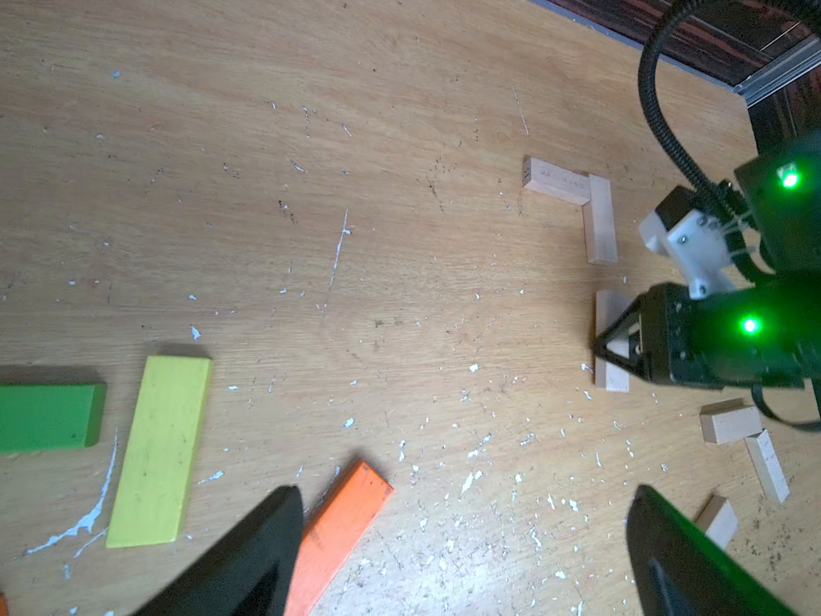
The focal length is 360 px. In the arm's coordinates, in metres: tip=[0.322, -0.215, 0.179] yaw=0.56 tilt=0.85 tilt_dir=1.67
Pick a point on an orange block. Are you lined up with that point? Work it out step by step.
Orange block: pixel (344, 520)
Going straight down, the gripper lands at: (344, 444)
Offset right in the picture: about 0.001 m
Offset up in the picture: about -0.041 m
Picture right, in the arm's axes = (cos(yaw), sin(yaw)) = (cos(0.56), sin(0.56)) = (0.847, 0.531)
Picture up, in the arm's axes = (-sin(yaw), cos(yaw)) = (-0.531, 0.847)
Move = offset right * picture right + offset up * picture up = 0.001 * (0.847, 0.531) + (-0.041) * (-0.531, 0.847) = (0.023, -0.034) m
New position = tip + move = (0.322, -0.215) + (0.023, -0.034) = (0.345, -0.249) m
Length of the move = sqrt(0.023^2 + (-0.034)^2) = 0.041 m
Lined up (within 0.02 m)? 0.041 >= 0.02, so no
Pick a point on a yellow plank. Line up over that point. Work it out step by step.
Yellow plank: pixel (147, 518)
Going straight down, the gripper lands at: (344, 444)
Offset right in the picture: about -0.099 m
Offset up in the picture: about -0.029 m
Picture right, in the arm's axes = (cos(yaw), sin(yaw)) = (cos(0.56), sin(0.56)) = (0.847, 0.531)
Picture up, in the arm's axes = (-sin(yaw), cos(yaw)) = (-0.531, 0.847)
Move = offset right * picture right + offset up * picture up = -0.099 * (0.847, 0.531) + (-0.029) * (-0.531, 0.847) = (-0.068, -0.077) m
New position = tip + move = (0.322, -0.215) + (-0.068, -0.077) = (0.254, -0.292) m
Length of the move = sqrt((-0.068)^2 + (-0.077)^2) = 0.103 m
Already lined up (within 0.02 m)? 0.103 >= 0.02, so no
